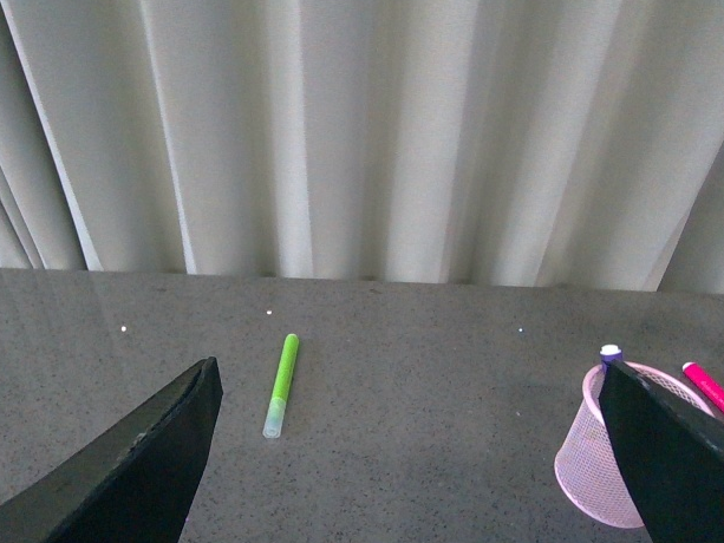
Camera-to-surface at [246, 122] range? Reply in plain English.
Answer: Approximately 57.1 cm.
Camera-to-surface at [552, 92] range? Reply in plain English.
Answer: Approximately 53.1 cm.
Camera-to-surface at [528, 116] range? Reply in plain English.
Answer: Approximately 55.7 cm.
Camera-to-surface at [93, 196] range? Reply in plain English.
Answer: Approximately 58.9 cm.
